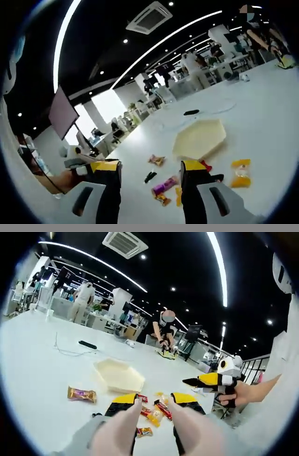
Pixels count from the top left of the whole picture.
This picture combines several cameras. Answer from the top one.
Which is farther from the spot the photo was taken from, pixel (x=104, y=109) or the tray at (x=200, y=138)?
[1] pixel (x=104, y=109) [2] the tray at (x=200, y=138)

1

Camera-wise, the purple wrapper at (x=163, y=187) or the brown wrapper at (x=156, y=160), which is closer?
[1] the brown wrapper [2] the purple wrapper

2

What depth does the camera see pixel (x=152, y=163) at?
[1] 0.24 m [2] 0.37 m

2

